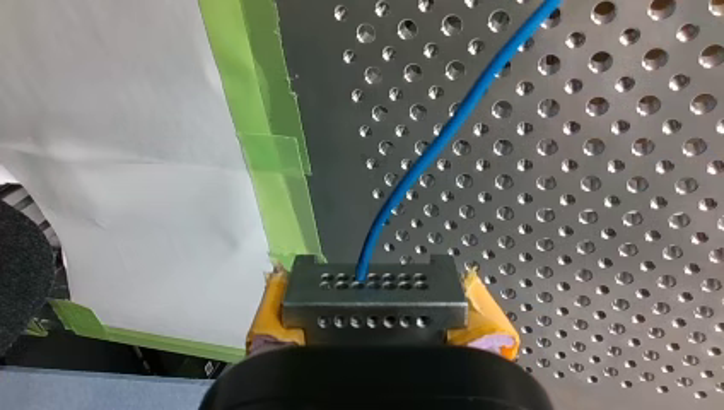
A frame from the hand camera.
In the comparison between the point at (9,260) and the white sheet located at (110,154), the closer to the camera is the white sheet located at (110,154).
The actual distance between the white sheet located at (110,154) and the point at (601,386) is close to 0.369 m.
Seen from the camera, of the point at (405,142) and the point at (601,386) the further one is the point at (601,386).
